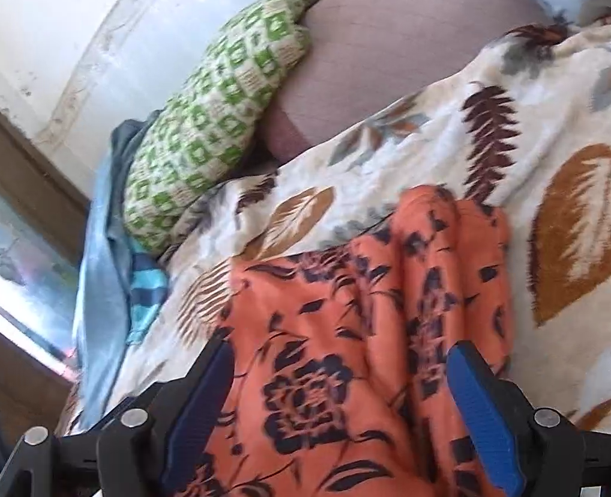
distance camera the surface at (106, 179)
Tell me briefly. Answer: The surface at (106, 179) sits 690 mm from the camera.
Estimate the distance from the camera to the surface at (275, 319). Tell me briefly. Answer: The depth at the surface at (275, 319) is 289 mm.
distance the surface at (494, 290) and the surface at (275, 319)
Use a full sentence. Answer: The Euclidean distance from the surface at (494, 290) to the surface at (275, 319) measures 170 mm.
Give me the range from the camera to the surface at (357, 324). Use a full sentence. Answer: The distance from the camera to the surface at (357, 324) is 221 mm.
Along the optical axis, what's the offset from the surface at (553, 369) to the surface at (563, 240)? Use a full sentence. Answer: The distance from the camera to the surface at (563, 240) minus the distance to the surface at (553, 369) comes out to 44 mm.
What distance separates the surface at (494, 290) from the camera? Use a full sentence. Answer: The camera's distance to the surface at (494, 290) comes out to 179 mm.
